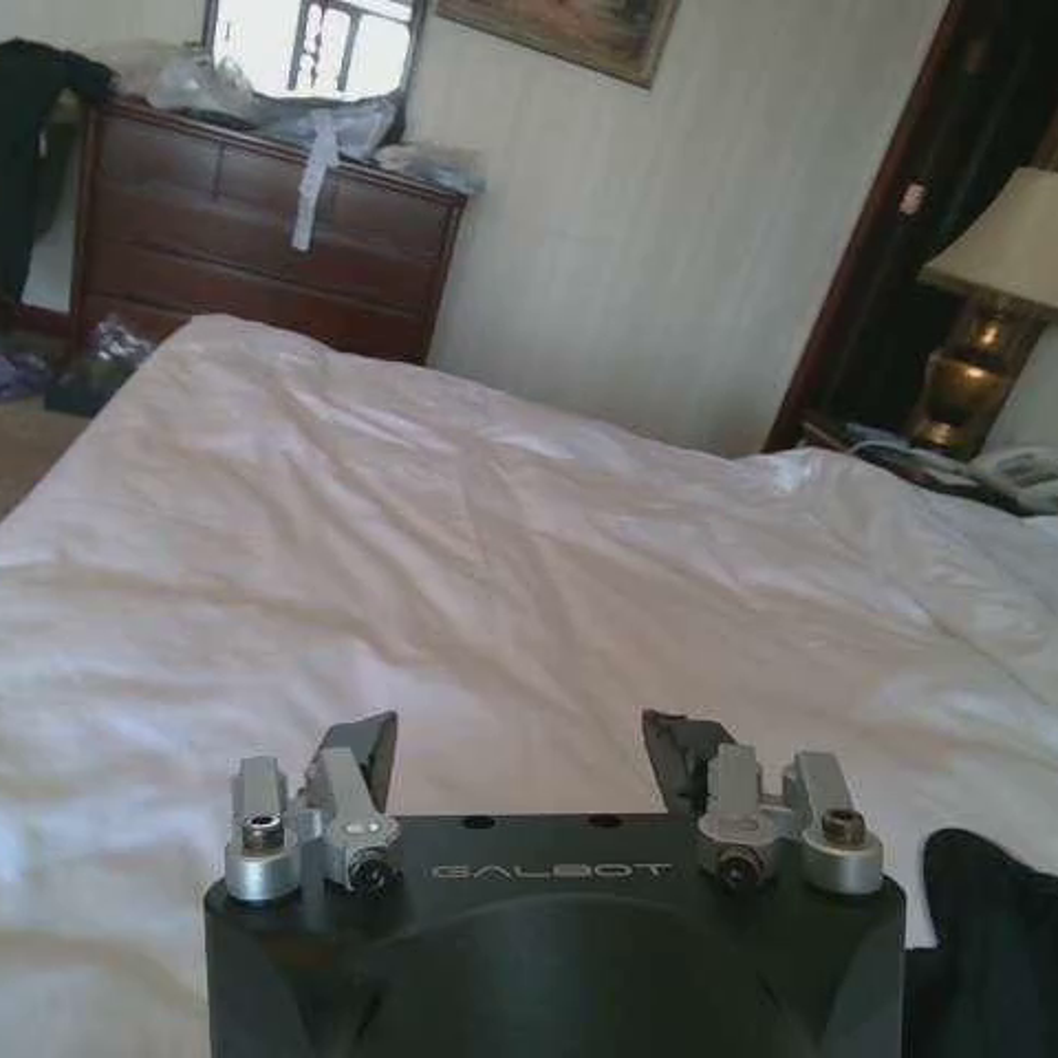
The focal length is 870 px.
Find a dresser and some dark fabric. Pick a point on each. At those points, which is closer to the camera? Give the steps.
Dresser: at (188, 210), depth ≈ 268.2 cm
Dark fabric: at (1034, 970), depth ≈ 32.9 cm
Comparison: 32.9 < 268.2
Closer: dark fabric
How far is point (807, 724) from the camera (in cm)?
75.6
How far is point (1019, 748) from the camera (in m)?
0.810
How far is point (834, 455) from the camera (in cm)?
161.5
